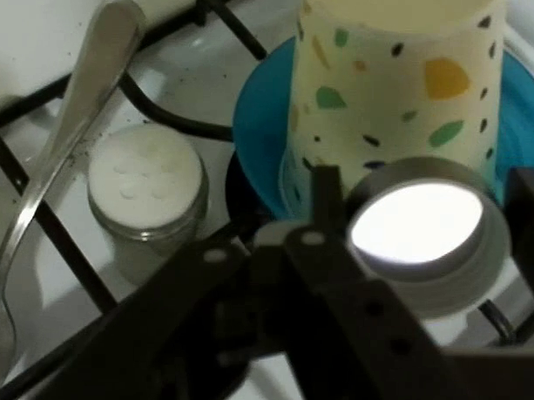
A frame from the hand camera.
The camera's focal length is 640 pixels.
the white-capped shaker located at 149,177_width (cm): 4
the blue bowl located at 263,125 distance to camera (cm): 24
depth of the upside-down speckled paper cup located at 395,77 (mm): 178
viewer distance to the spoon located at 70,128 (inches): 10
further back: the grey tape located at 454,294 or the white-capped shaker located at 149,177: white-capped shaker
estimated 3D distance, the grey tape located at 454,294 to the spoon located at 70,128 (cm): 16
